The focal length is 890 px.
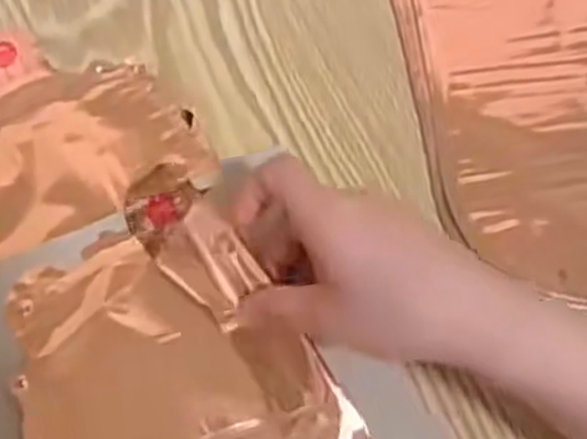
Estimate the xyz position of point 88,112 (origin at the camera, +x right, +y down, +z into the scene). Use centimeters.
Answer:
(-10.2, -5.3, 43.4)

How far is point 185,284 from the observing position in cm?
40.2

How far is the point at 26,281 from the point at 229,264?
0.309ft

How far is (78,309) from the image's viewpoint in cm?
39.7

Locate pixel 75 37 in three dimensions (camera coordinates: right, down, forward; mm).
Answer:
(-114, -95, 452)

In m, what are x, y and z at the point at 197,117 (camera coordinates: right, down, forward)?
(-0.049, -0.051, 0.444)

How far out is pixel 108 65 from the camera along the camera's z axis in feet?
1.467

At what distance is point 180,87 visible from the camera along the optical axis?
1.473 feet

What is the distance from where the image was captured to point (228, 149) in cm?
43.9

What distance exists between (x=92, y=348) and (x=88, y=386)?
0.054 feet

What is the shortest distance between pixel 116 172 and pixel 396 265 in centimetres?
14.9

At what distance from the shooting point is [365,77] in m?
0.460

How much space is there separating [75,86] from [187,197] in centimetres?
9.1

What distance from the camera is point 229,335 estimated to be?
398mm

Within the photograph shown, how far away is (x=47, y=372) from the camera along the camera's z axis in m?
0.383

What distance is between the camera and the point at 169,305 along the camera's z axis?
40.3 centimetres
